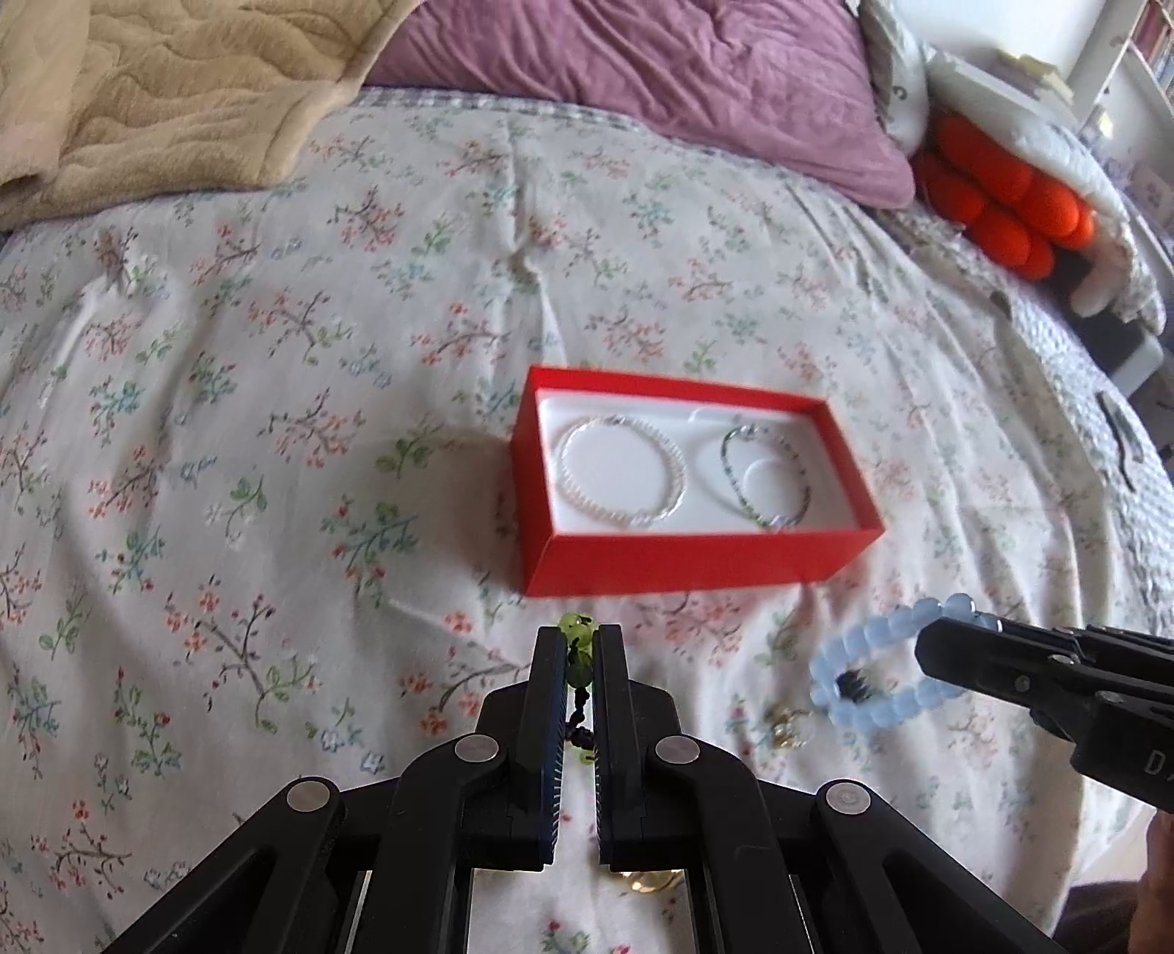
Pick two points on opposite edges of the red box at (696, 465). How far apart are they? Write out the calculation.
Physical span ≈ 10.8 cm
Edges: (694, 380), (699, 588)
Apparent span = √((699 - 694)² + (588 - 380)²) = 208 px
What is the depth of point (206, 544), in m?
0.21
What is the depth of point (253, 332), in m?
0.28
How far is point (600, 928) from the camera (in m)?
0.17
